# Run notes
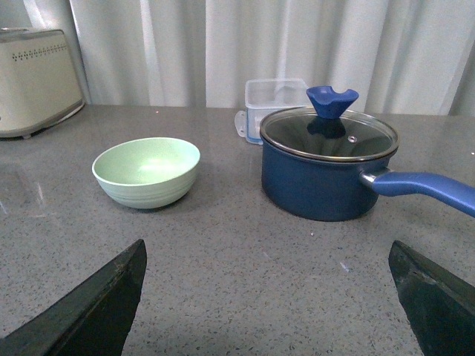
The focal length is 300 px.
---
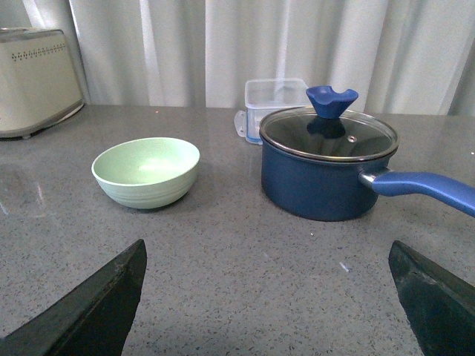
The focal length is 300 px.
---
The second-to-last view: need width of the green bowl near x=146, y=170 About 12.4 centimeters.
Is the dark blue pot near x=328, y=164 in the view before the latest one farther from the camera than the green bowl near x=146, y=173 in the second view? No.
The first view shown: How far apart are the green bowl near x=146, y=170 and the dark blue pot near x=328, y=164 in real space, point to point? About 26.2 centimeters.
